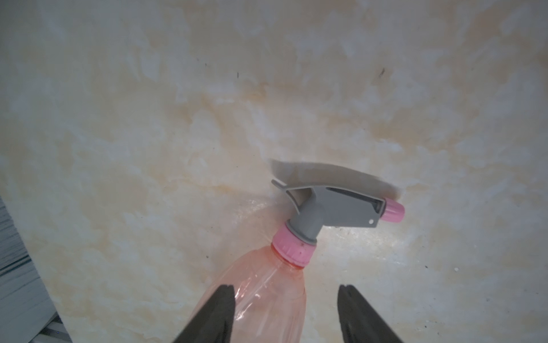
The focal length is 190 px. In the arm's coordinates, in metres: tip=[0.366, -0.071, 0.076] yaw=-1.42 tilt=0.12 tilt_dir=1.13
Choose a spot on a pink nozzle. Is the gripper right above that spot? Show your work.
Pink nozzle: at (295, 250)
Spot straight below the gripper: (286, 231)
Offset right in the image: about 0.007 m
Offset up in the image: about -0.009 m
Image right, in the arm's axes = (cos(yaw), sin(yaw)) = (cos(-1.42), sin(-1.42)) = (0.150, -0.989)
Image up, in the arm's axes = (-sin(yaw), cos(yaw)) = (0.989, 0.150)
Move = offset right * image right + offset up * image up = 0.007 * (0.150, -0.989) + (-0.009) * (0.989, 0.150) = (-0.008, -0.008) m
New position = tip + move = (0.366, -0.071) + (-0.008, -0.008) = (0.358, -0.079) m
Length of the move = sqrt((-0.008)^2 + (-0.008)^2) = 0.011 m
Lined up (within 0.02 m)? 0.011 < 0.02, so yes
